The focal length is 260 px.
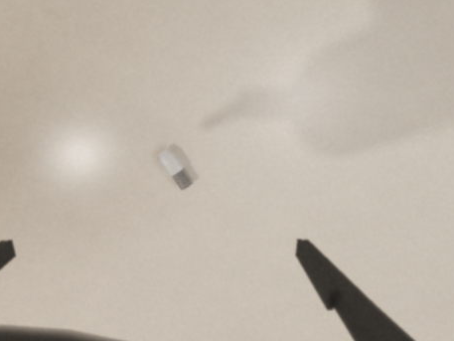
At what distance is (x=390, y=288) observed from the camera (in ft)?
0.89

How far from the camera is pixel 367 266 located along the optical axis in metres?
0.26

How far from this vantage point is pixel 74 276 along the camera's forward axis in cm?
23.6

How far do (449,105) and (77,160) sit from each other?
0.979ft

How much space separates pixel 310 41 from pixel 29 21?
0.21m

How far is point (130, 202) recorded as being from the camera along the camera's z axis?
22.1 centimetres

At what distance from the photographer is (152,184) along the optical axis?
0.22m

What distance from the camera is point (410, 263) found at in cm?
26.4

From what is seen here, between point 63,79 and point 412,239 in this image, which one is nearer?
point 63,79

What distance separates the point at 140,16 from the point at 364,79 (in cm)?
17.3

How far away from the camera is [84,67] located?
7.44 inches

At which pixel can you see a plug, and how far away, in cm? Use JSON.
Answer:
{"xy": [175, 168], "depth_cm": 20.5}

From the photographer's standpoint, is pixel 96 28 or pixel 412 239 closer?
pixel 96 28

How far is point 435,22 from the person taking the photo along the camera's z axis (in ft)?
0.68

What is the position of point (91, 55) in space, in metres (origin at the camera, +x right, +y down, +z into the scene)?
(-0.103, -0.087, 0.187)

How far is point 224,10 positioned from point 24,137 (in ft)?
0.61

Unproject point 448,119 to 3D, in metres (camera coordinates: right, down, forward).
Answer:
(0.171, -0.041, 0.229)
